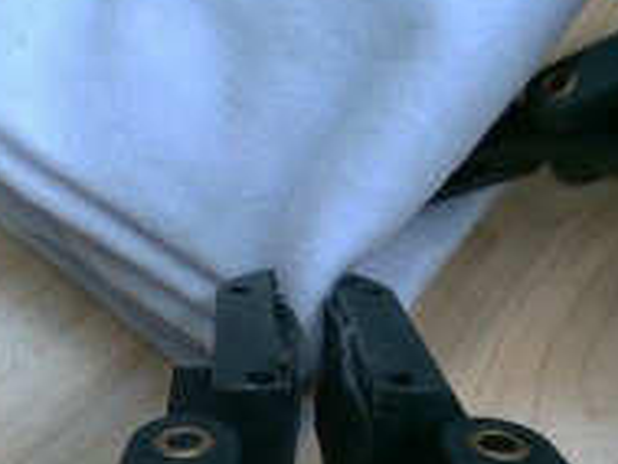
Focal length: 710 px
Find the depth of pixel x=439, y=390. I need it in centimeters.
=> 7.4 cm.
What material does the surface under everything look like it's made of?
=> wood
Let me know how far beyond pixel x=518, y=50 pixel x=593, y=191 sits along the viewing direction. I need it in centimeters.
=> 7.6 cm.
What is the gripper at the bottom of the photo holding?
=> a folded pale blue cloth
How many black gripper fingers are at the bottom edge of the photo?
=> two fingers
